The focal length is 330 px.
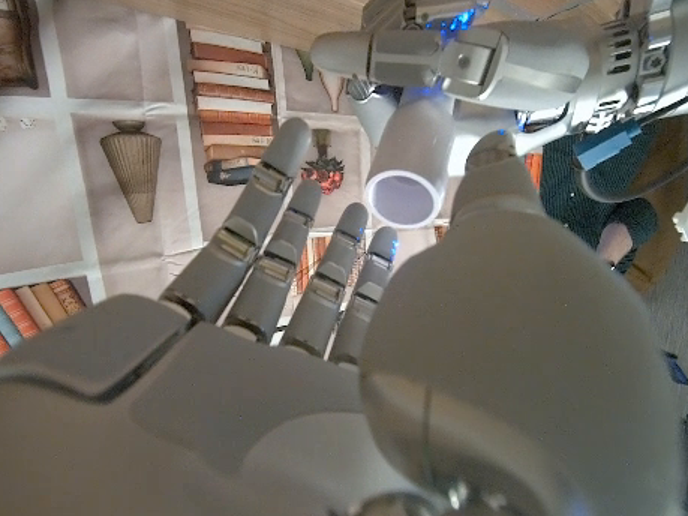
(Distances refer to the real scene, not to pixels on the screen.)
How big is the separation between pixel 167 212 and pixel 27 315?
0.23 metres

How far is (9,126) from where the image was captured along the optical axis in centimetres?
38.7

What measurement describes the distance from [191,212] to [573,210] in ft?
3.94

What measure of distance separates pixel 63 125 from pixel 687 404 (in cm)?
234.8

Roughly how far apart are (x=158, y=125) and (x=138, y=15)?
132mm

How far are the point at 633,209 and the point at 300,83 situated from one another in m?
1.18

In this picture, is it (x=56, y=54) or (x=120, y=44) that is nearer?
(x=56, y=54)

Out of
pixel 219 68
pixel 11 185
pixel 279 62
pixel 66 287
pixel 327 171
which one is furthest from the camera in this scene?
pixel 327 171

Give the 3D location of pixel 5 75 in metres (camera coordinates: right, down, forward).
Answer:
(-0.409, -0.203, 0.381)

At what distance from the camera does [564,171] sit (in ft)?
3.74

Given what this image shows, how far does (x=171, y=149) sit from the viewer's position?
500mm

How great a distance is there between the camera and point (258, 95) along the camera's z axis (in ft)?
1.86

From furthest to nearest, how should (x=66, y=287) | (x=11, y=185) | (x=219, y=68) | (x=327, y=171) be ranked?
(x=327, y=171) → (x=219, y=68) → (x=66, y=287) → (x=11, y=185)

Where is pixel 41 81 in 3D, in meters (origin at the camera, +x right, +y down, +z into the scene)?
(-0.382, -0.205, 0.402)

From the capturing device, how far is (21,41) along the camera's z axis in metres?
0.39

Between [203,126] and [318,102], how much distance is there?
22.3cm

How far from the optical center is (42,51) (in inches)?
15.76

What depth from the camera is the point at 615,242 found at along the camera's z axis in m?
1.17

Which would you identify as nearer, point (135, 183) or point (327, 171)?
point (135, 183)

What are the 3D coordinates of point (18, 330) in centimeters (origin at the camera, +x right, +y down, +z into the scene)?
(-44.8, 9.3, 42.3)

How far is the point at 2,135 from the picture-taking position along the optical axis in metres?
0.38

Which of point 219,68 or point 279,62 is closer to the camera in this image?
point 219,68

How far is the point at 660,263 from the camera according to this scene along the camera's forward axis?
142.0 cm
